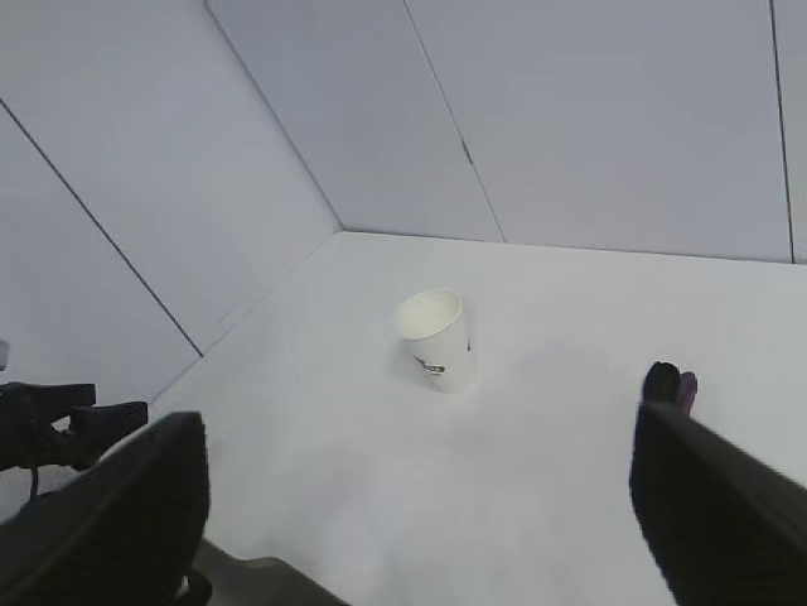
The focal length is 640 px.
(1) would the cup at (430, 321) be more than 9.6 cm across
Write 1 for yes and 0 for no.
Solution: 0
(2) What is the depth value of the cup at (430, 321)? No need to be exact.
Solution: 76 cm, roughly.
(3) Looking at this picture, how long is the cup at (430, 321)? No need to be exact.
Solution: Around 12 cm, longest side.
